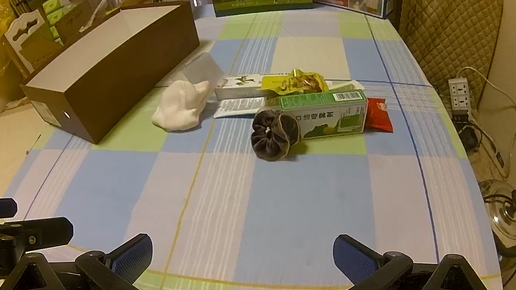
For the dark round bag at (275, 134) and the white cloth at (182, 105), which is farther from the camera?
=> The white cloth
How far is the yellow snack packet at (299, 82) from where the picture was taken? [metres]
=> 0.392m
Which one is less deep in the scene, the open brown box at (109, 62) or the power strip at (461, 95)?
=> The open brown box
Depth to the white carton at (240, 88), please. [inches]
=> 17.1in
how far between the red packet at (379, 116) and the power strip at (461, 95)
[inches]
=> 25.4in
